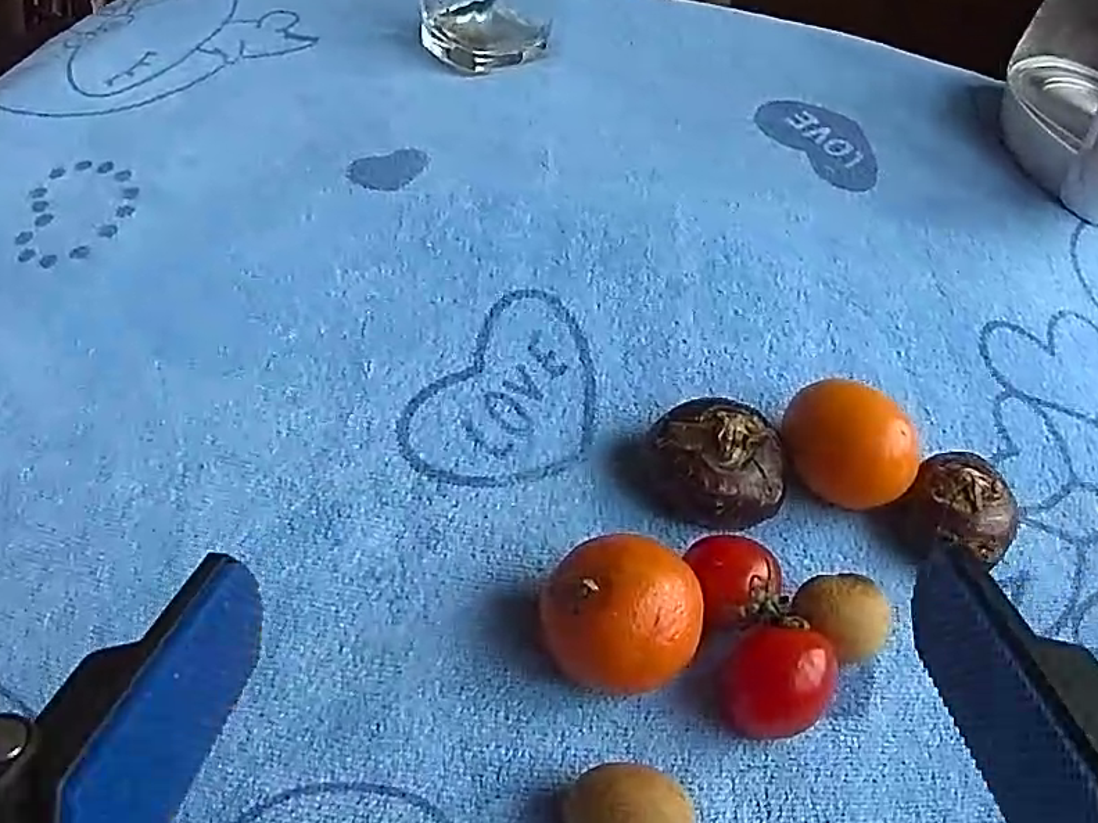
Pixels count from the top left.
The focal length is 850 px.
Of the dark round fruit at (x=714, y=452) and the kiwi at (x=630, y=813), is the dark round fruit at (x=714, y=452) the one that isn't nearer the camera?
yes
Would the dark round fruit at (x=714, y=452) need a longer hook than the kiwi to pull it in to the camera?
yes
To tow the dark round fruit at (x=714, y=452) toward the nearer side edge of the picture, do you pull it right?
yes
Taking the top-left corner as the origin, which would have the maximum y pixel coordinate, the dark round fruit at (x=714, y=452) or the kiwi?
the kiwi
